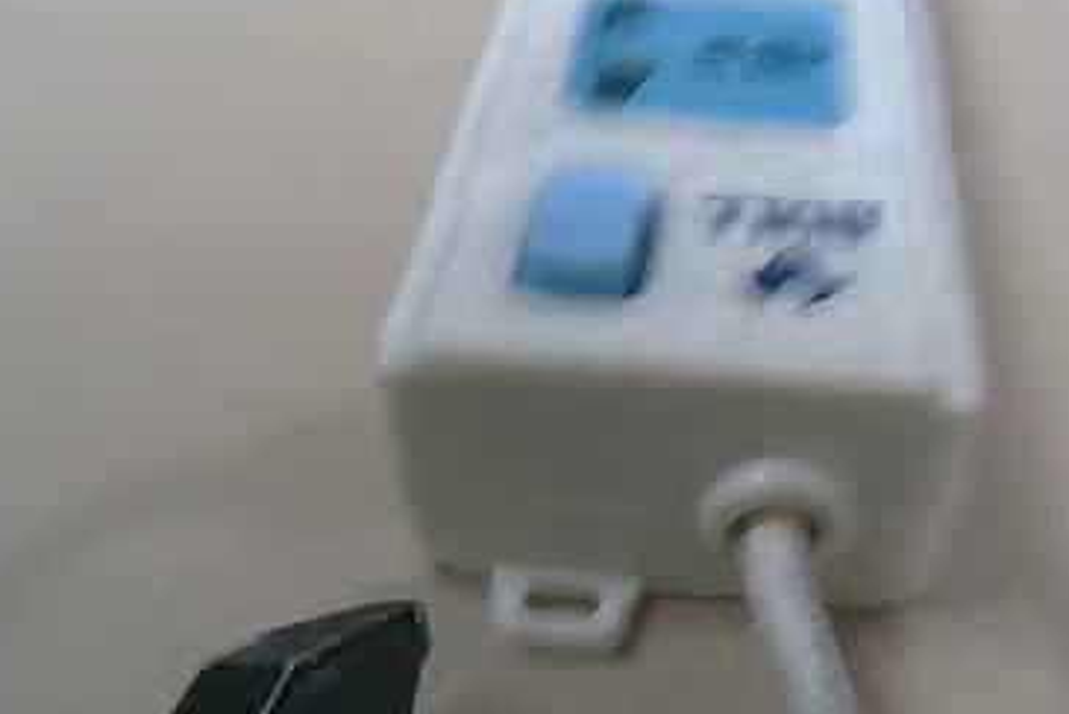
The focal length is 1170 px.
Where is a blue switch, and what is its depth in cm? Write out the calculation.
Location: (588, 233)
Opposite edges: (526, 218), (653, 242)
Size in pixels = √((653 − 526)² + (242 − 218)²) = 129 px
Real size ≈ 1.2 cm
Distance from the camera = focal length × real size / size in pixels = 1170 × 1.2 / 129 = 10.9 cm
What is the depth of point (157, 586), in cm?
12.5
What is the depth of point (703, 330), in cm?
10.8
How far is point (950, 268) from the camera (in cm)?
12.0
